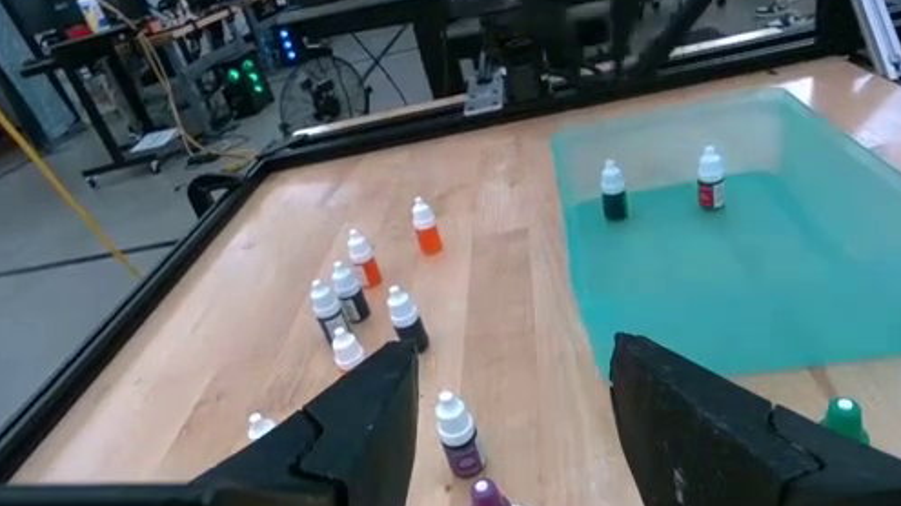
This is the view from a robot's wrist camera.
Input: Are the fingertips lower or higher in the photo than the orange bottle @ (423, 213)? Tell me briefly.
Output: In the photo, the fingertips appear lower than the orange bottle @ (423, 213).
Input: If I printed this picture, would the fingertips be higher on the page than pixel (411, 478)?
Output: Yes.
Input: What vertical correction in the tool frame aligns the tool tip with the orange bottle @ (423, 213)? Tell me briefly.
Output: It's 8.8 cm down in the gripper's frame.
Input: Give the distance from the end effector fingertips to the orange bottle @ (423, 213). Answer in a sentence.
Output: The Euclidean distance from the gripper fingertips to the orange bottle @ (423, 213) is 39.4 cm.
